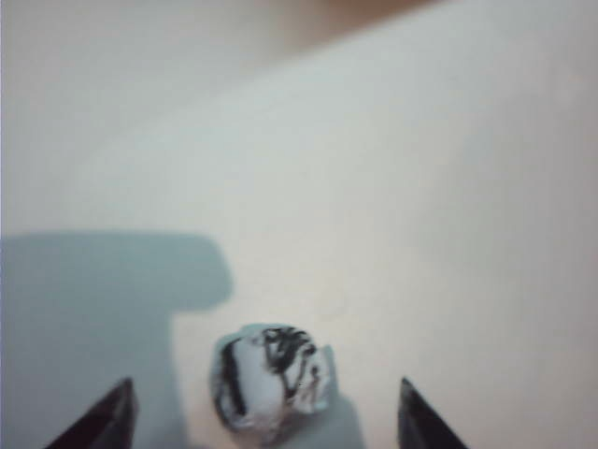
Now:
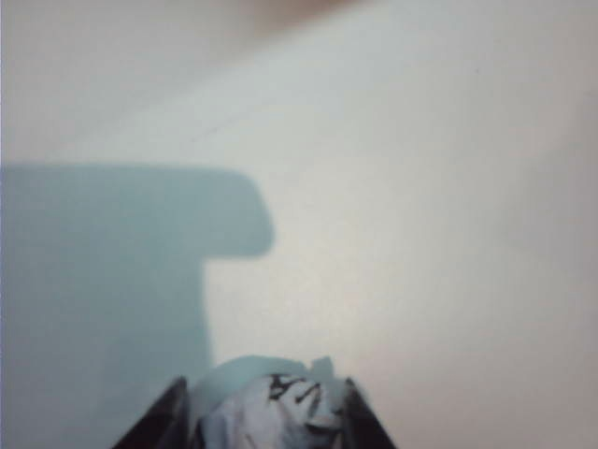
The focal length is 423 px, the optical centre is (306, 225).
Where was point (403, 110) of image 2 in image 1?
[395, 104]
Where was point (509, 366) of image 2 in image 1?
[478, 293]
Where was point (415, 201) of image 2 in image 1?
[404, 169]
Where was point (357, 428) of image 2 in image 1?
on the gripper
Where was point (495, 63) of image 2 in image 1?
[461, 74]
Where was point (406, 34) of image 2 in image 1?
[396, 52]
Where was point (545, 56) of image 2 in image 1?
[497, 71]
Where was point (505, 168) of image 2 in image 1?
[470, 148]
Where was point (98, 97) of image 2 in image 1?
[177, 86]
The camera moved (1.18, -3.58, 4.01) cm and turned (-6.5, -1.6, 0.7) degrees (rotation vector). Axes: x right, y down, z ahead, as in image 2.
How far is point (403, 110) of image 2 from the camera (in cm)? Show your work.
Match in image 1: (395, 104)
Lens distortion: small
With the camera's turn undone = (395, 104) rotated by (6.5, 1.6, -0.7) degrees = (409, 48)
Disparity in y = 48 - 110 = -62 px
Pixels from centre = 48 - 225 = -177 px
Depth = (focal length * move down - pixels from centre * move ahead) / disparity = (423 * (-3.58) - (-177) * 4.01) / (-62) = (-1514.34 - (-709.77)) / (-62) = -804.57 / (-62) = 13.0 cm
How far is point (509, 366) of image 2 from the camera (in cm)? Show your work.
Match in image 1: (478, 293)
Lens distortion: small
With the camera's turn undone = (478, 293) rotated by (6.5, 1.6, -0.7) degrees = (490, 243)
Disparity in y = 243 - 366 = -123 px
Pixels from centre = 243 - 225 = 18 px
Depth = (focal length * move down - pixels from centre * move ahead) / disparity = (423 * (-3.58) - 18 * 4.01) / (-123) = (-1514.34 - 72.18) / (-123) = -1586.52 / (-123) = 12.9 cm
